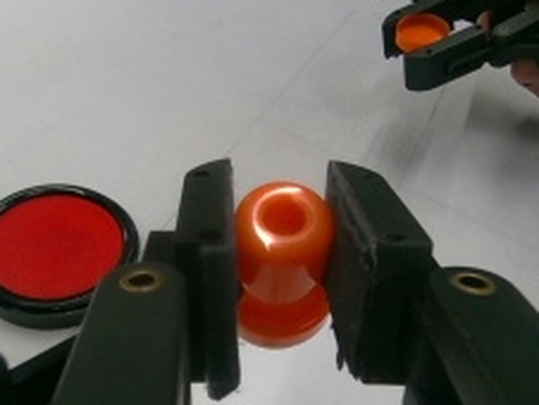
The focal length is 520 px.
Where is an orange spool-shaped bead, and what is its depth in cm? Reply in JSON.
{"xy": [282, 213], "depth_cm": 10.1}
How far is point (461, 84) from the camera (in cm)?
38.5
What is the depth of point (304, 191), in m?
0.102
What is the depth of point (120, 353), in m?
0.062
